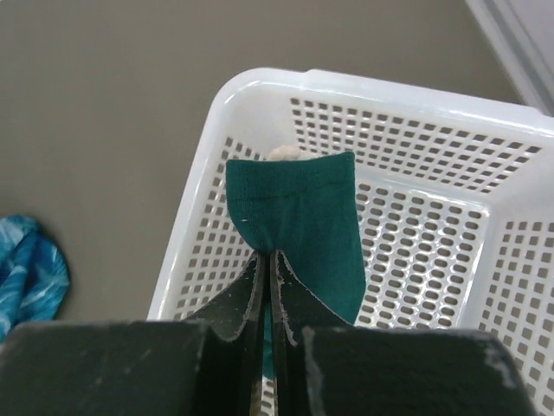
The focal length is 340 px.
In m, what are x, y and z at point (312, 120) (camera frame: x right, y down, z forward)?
(0.027, -0.069, 0.260)

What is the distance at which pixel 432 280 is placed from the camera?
290mm

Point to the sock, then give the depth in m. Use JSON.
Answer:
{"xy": [299, 213], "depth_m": 0.153}

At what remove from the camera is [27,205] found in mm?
399

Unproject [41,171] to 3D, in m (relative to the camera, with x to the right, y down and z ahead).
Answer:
(-0.281, -0.047, 0.400)

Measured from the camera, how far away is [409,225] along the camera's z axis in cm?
29.8

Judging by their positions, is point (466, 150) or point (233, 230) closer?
point (466, 150)

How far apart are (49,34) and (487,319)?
562 millimetres

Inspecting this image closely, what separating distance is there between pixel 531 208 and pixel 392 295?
0.411 ft

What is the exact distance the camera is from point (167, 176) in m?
0.362

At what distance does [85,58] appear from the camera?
15.79 inches

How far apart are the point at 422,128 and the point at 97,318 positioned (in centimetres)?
36.7

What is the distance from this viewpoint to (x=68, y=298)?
1.229 ft

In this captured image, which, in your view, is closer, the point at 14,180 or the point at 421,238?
the point at 421,238

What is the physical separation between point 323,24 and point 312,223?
26.7 centimetres

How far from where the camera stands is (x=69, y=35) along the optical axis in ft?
1.343

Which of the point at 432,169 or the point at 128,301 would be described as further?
the point at 128,301

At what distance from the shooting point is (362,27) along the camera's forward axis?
330mm
